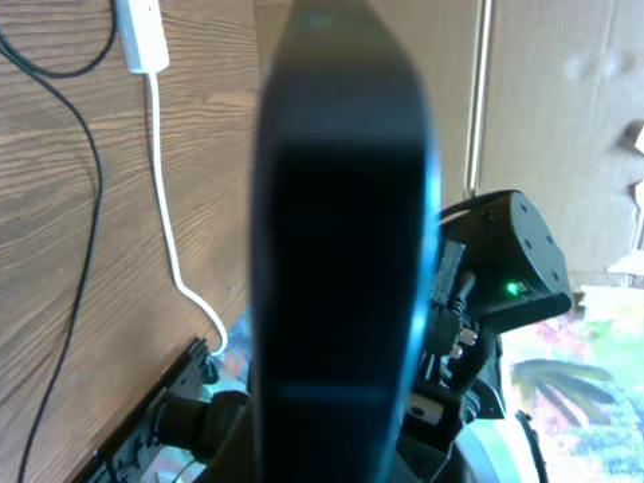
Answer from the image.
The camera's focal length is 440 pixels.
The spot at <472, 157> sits 35.5 inches from the camera.
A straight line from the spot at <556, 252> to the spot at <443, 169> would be 27.3 inches long.
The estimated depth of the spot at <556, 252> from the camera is 10.0 inches.
